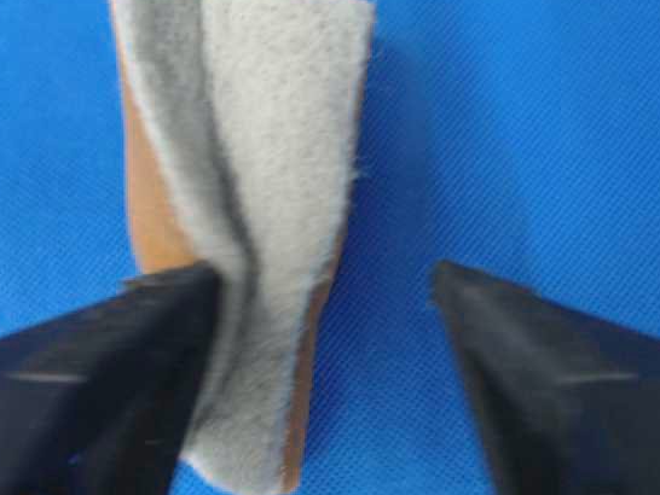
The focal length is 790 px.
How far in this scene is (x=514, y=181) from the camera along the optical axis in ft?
0.58

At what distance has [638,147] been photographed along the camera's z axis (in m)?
0.18

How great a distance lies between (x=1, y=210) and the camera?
0.17 meters

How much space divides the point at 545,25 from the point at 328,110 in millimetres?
60

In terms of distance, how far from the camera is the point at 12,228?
0.17 meters

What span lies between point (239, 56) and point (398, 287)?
6.0 cm

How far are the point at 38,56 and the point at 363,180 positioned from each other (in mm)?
79

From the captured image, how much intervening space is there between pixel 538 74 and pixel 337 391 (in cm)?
8.5

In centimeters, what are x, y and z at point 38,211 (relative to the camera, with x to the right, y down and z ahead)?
(-6.4, -0.8, 17.3)

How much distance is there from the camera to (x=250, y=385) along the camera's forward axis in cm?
16.2

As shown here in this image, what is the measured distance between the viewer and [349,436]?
169 millimetres

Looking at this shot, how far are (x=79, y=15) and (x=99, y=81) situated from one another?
0.02m

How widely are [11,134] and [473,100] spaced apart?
4.09 inches

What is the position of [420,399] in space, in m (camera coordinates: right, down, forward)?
(0.020, 0.033, 0.170)

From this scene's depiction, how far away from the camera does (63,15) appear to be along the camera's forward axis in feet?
0.59

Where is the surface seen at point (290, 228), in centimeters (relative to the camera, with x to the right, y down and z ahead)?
(-0.8, -0.4, 15.8)

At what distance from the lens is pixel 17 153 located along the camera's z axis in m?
0.17

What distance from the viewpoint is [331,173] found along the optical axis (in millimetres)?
157
